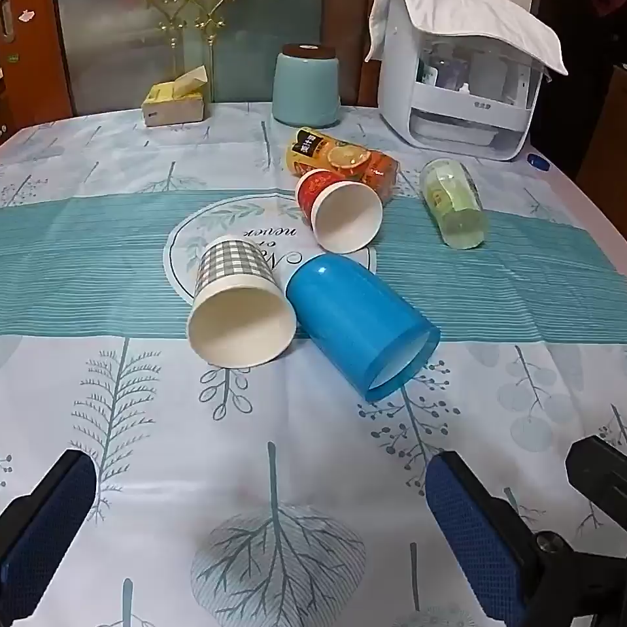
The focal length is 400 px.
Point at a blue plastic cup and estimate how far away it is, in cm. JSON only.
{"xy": [365, 327], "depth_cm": 24.6}
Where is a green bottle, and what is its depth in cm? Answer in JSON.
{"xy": [448, 192], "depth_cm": 37.1}
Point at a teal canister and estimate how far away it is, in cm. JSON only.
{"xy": [307, 68], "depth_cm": 50.6}
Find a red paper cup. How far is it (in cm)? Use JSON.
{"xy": [343, 210], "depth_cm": 35.2}
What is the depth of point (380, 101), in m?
0.592
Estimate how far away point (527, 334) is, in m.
0.315
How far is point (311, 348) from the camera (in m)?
0.303
